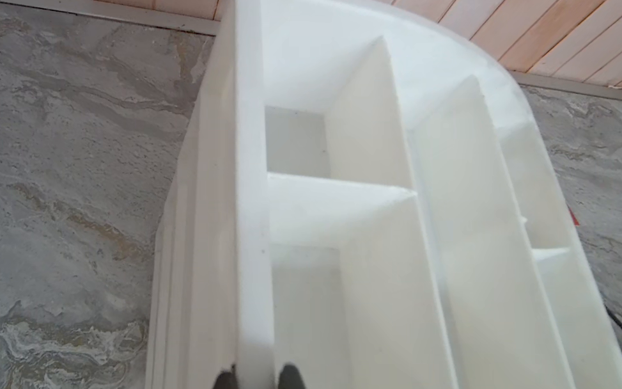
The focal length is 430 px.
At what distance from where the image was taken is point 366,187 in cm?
16.2

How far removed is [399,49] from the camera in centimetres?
20.1

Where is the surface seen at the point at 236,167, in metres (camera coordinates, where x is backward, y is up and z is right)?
(-0.111, 0.007, -0.020)

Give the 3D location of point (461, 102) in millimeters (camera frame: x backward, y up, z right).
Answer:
(-222, 44, 73)

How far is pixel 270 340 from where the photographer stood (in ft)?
0.314

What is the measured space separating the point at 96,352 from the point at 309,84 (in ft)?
0.786

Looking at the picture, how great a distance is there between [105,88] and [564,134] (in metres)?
0.580

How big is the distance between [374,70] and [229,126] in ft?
0.317

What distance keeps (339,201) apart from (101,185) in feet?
0.846

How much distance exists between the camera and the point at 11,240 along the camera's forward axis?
30.6 cm

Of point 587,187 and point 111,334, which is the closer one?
point 111,334

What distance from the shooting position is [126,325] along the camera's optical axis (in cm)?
32.0

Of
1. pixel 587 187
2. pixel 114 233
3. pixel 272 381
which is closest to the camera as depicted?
pixel 272 381

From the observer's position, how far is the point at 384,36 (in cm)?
19.2

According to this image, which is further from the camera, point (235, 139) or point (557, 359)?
point (557, 359)

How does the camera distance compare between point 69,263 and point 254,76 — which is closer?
point 254,76

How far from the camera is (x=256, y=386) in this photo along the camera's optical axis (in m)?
0.090

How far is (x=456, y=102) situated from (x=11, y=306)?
317mm

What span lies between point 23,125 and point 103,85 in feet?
0.251

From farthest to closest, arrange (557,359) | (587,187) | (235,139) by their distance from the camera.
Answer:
(587,187) → (557,359) → (235,139)

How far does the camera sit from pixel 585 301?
0.202m

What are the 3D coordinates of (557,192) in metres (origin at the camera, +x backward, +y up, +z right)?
(-0.217, 0.003, 0.112)

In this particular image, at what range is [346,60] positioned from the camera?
0.657 ft
